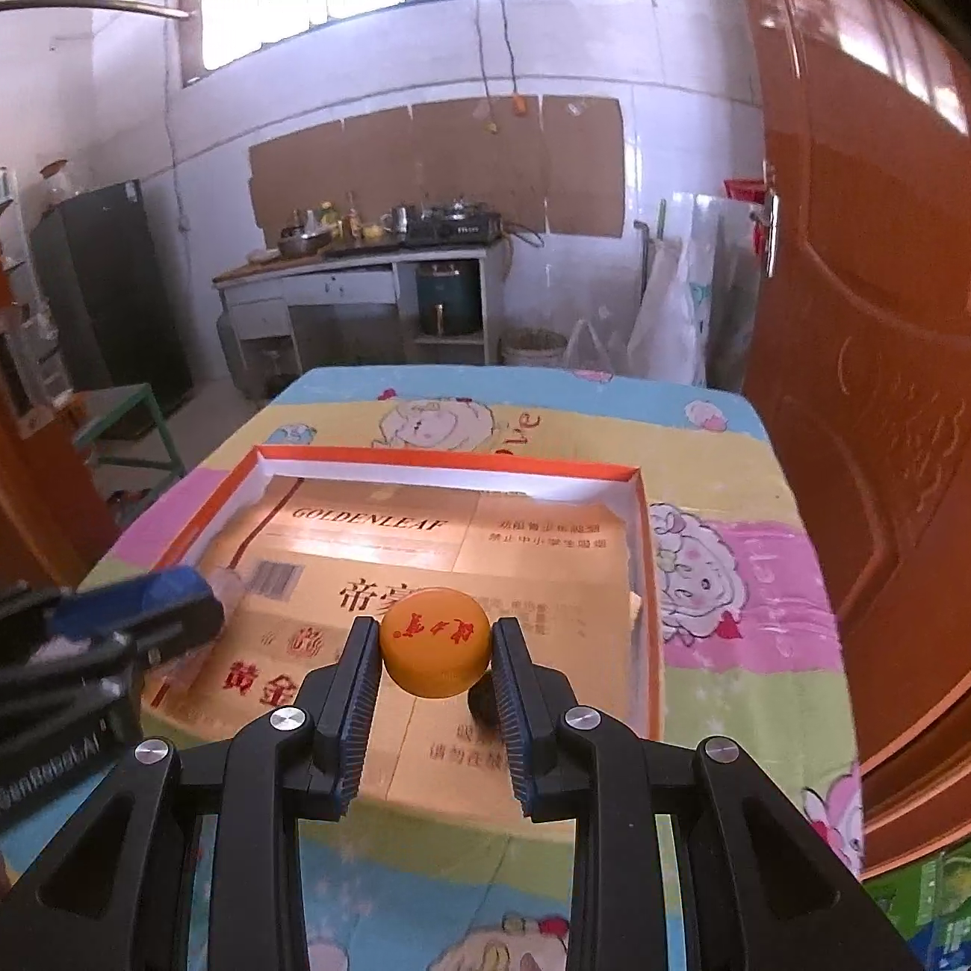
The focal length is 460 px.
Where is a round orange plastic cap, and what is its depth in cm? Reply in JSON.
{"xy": [435, 652], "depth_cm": 11.1}
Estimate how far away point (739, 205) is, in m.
1.240
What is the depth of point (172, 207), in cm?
192.2
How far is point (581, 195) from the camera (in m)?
1.528
